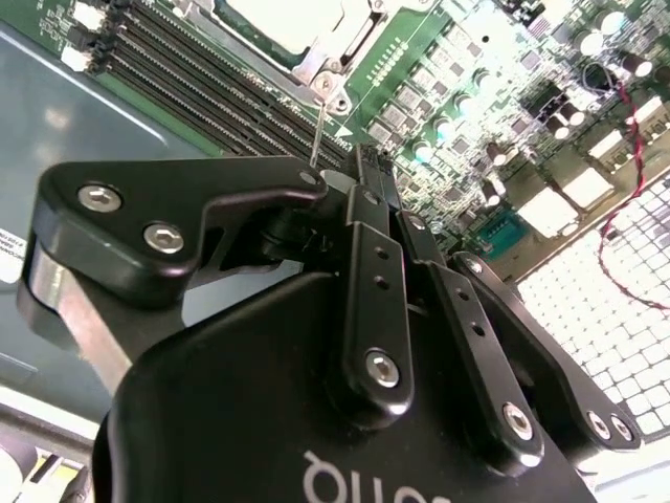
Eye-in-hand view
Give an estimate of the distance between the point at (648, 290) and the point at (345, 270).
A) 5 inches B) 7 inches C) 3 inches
A
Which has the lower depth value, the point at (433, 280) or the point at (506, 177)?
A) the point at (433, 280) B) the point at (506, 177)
A
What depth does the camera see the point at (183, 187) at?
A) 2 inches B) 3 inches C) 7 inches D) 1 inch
B
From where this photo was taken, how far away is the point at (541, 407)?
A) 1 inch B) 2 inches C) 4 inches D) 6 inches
C
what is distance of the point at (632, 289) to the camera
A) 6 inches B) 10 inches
A
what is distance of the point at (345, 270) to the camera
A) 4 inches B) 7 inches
A
